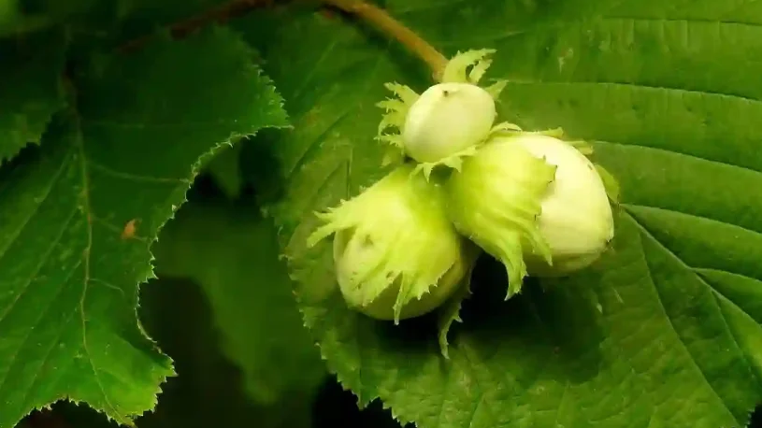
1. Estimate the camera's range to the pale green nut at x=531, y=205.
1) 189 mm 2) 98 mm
1) 189 mm
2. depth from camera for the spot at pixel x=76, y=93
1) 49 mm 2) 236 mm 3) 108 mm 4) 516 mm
2) 236 mm
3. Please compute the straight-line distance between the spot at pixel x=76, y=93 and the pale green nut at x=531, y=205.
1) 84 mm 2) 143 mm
1) 84 mm
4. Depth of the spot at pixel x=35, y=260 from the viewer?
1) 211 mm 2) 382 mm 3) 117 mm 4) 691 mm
1) 211 mm
